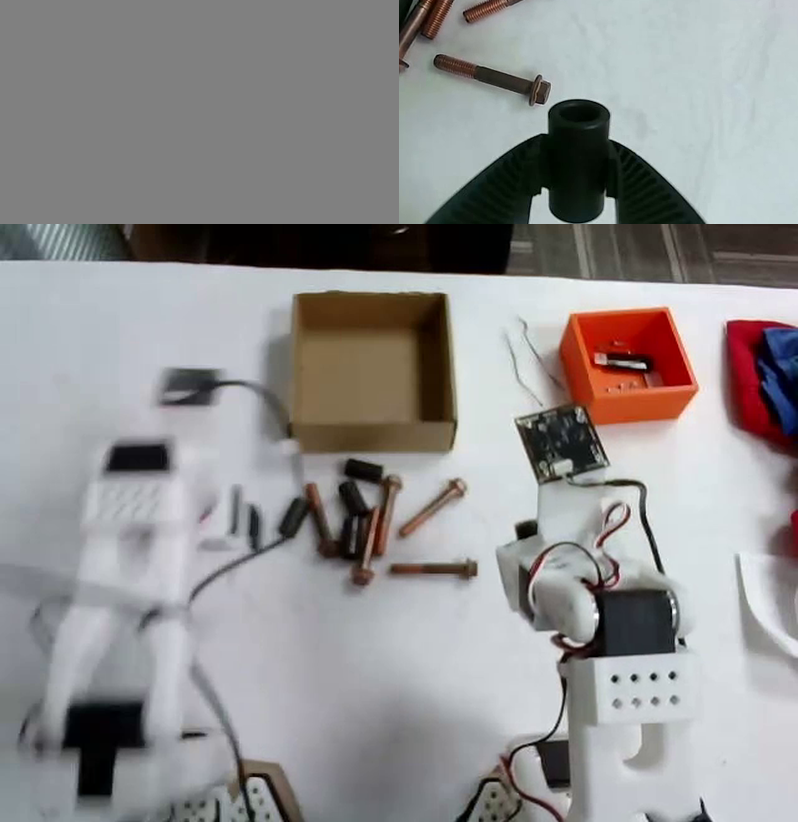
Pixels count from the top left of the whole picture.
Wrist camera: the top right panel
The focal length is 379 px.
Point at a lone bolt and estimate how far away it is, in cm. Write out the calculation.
Pixel: (490, 79)
Opposite edges: (445, 71), (548, 93)
Size in pixels = sqrt((548 - 445)**2 + (93 - 71)**2) = 105 px
True size ~ 6.6 cm
Depth = focal length * true size / size in pixels = 379 * 6.6 / 105 = 23.8 cm
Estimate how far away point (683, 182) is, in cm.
25.1
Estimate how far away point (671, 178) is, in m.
0.250
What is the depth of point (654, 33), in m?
0.259
